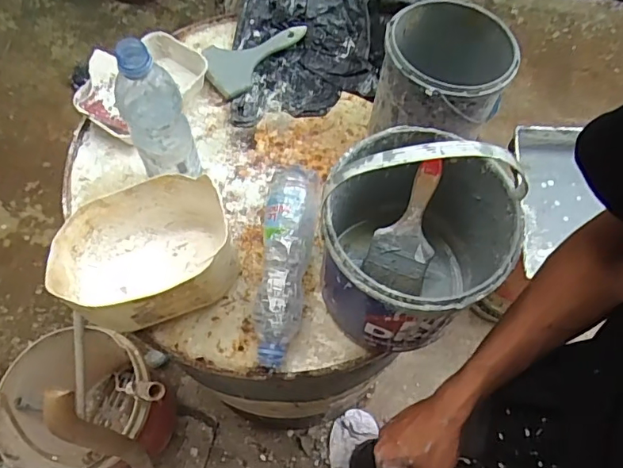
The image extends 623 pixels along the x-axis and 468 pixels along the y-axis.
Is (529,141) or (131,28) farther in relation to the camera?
(131,28)

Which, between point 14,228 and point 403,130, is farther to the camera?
point 14,228

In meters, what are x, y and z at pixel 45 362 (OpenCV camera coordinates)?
(-0.621, 0.301, 1.186)

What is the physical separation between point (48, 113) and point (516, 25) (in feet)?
6.361

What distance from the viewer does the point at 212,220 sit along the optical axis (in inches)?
26.08

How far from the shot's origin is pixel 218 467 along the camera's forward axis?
1.393 meters

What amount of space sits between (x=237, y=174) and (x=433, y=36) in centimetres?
30.8

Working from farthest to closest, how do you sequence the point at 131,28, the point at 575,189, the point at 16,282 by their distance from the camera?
the point at 131,28 → the point at 16,282 → the point at 575,189

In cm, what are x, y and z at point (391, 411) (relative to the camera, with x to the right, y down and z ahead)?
(23.2, 51.1, 146.7)

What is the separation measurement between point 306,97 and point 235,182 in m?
0.182

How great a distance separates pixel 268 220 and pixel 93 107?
0.312m

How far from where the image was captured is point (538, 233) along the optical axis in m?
1.171

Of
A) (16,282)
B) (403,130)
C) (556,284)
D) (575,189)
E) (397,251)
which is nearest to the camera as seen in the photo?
(556,284)

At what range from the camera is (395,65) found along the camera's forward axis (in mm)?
577

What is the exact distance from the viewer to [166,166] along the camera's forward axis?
594 millimetres

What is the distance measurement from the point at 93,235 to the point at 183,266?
11.3 centimetres

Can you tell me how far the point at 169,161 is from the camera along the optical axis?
58.8 centimetres

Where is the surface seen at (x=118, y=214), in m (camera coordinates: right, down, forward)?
(-0.230, -0.023, 0.606)

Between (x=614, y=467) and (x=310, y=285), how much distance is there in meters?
0.360

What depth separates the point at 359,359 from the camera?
601 millimetres

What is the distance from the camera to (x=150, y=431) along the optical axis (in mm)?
1399

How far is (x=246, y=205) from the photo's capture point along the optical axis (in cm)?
67.8

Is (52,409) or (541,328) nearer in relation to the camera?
(541,328)
